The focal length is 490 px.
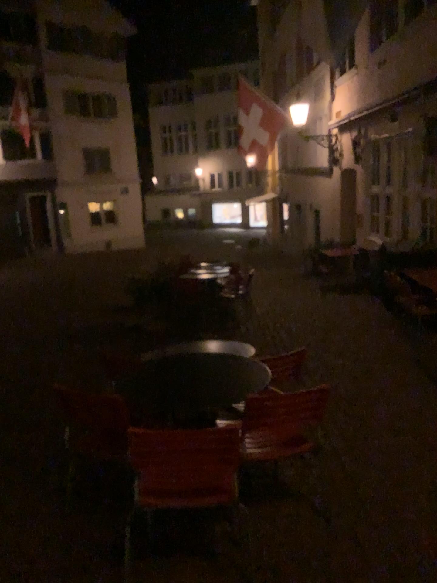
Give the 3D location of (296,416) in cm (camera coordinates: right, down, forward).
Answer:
(38, 64, 240)

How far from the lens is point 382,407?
390cm

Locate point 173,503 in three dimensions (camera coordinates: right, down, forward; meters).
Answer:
(-0.18, 0.90, 2.03)

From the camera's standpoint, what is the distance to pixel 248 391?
2357mm

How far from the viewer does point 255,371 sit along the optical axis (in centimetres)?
255

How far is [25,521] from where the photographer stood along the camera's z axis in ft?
8.36

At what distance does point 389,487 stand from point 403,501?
0.14 metres

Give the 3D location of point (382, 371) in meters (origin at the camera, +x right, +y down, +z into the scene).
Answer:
(1.59, 0.83, 4.73)

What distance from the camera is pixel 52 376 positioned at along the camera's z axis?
4941 mm

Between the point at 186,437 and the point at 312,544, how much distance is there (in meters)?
0.98

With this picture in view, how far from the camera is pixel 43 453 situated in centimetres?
330

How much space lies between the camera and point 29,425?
3744mm

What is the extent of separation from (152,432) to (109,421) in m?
0.55

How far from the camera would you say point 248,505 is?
8.75 ft

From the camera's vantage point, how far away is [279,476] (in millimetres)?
2973
